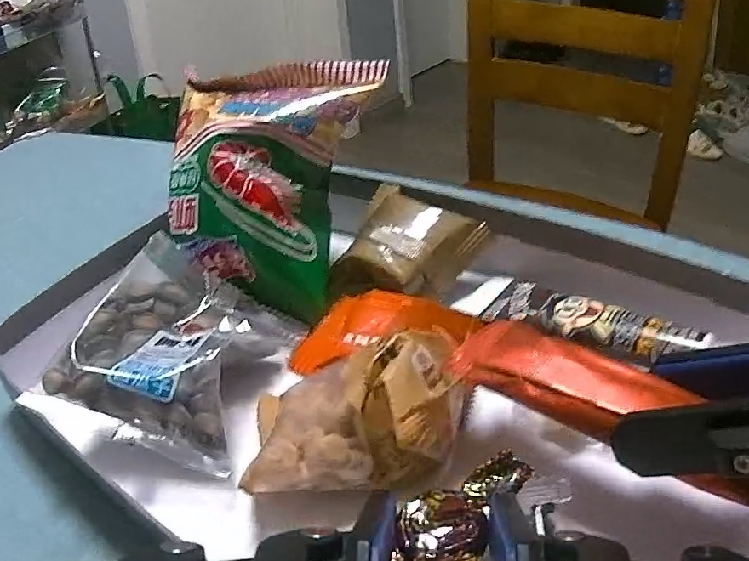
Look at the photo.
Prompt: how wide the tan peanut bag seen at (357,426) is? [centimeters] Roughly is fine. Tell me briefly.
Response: About 4 centimeters across.

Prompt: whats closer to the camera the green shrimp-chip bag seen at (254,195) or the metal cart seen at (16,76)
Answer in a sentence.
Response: Pretty sure it's the green shrimp-chip bag.

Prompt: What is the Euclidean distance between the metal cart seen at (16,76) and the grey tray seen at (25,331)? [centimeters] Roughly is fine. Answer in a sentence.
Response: They're about 131 centimeters apart.

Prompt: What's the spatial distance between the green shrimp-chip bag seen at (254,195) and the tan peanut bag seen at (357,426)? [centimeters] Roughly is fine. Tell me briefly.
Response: Around 11 centimeters.

